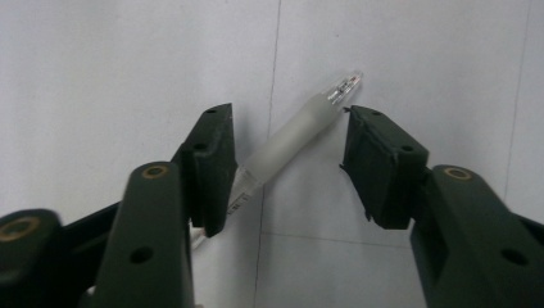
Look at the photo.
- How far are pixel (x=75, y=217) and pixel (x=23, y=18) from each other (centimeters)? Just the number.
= 8.7
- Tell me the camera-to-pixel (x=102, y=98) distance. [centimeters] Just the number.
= 11.7
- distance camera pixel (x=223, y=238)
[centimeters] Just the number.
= 11.6
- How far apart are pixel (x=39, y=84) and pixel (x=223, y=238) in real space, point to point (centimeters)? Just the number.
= 10.3
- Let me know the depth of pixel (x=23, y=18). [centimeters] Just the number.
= 11.7
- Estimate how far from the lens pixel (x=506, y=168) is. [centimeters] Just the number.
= 10.5
